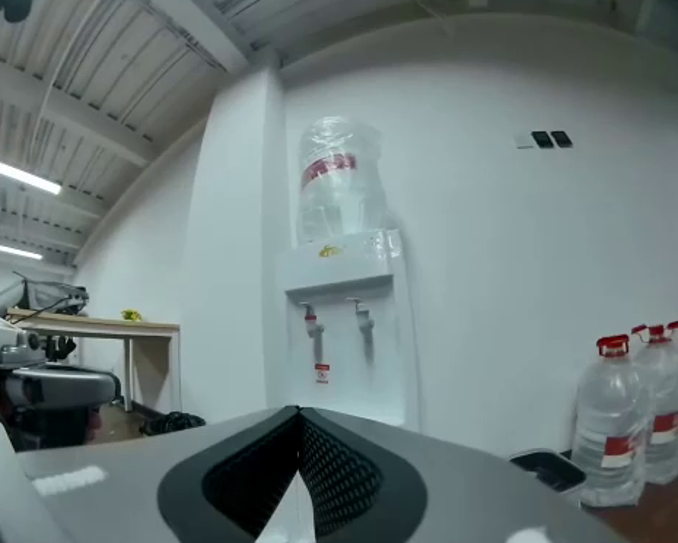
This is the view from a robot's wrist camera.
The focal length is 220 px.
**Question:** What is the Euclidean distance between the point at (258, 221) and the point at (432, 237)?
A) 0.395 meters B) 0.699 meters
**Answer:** B

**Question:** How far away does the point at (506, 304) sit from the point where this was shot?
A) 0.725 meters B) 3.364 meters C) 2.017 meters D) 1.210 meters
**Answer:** A

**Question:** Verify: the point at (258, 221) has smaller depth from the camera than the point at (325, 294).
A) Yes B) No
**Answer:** B

